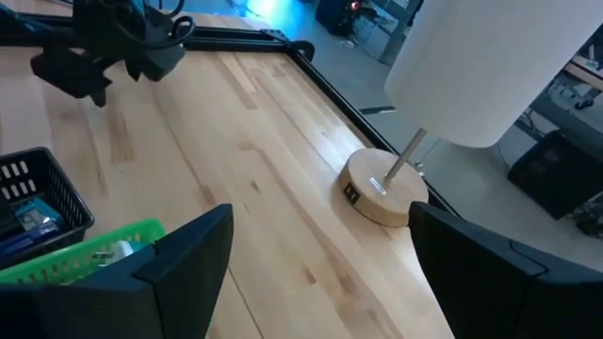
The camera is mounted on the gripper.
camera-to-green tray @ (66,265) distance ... 25.0 centimetres
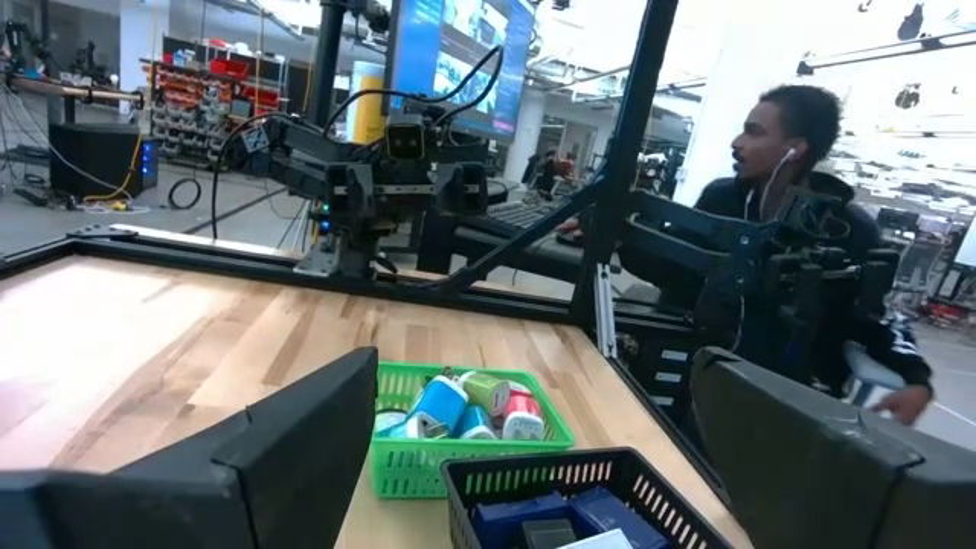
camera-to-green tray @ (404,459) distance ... 32.8 centimetres
